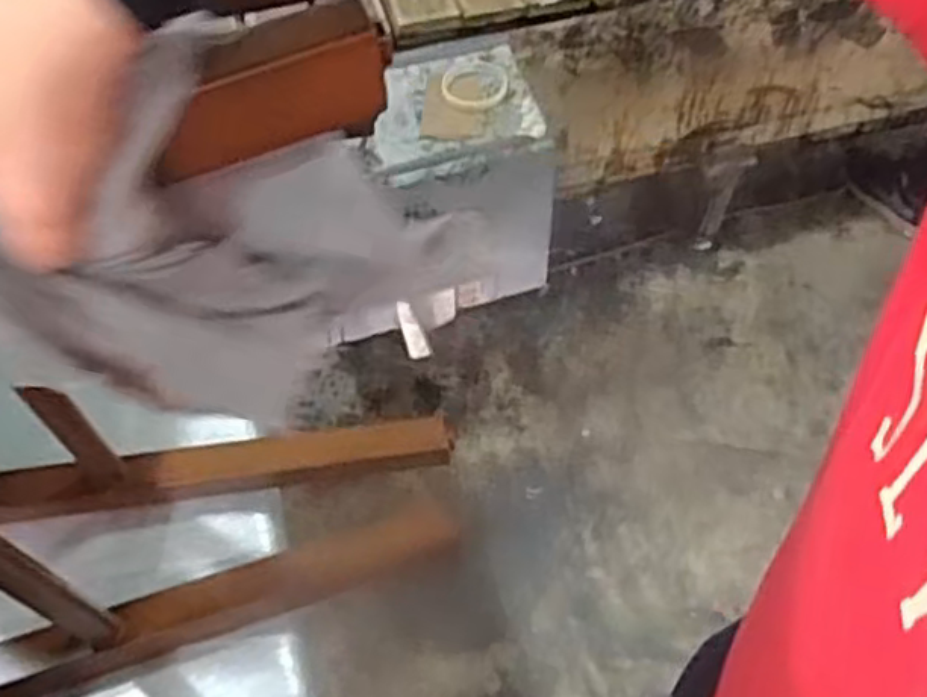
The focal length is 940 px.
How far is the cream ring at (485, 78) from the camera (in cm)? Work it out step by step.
Opposite edges: (439, 87), (510, 87)
Real size ≈ 9.8 cm
Apparent size = 510 - 439 = 71 px
Distance = focal length · real size / apparent size = 940 · 9.8 / 71 = 129.7 cm
